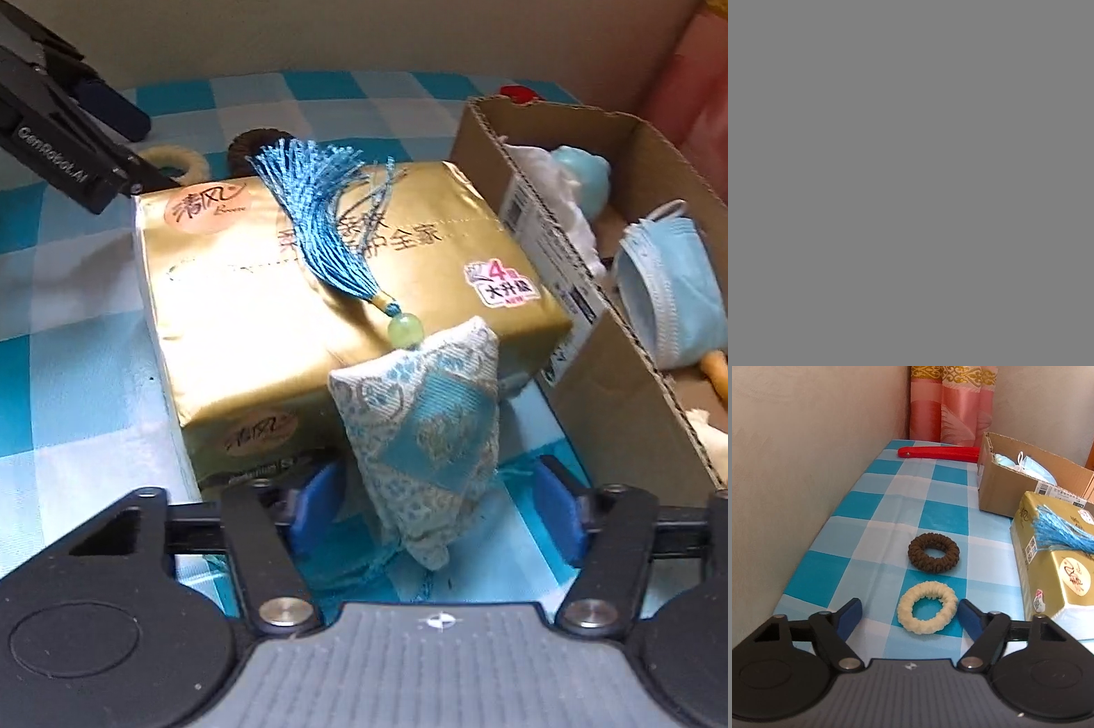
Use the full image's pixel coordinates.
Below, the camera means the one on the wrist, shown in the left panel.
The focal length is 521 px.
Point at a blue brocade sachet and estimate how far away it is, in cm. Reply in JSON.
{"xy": [424, 429], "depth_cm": 13.4}
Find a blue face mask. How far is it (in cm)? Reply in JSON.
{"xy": [667, 290], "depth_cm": 25.1}
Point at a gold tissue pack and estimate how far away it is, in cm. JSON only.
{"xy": [320, 311], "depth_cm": 14.5}
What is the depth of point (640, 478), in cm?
17.9
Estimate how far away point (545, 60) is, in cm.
45.6
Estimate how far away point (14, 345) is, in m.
0.16
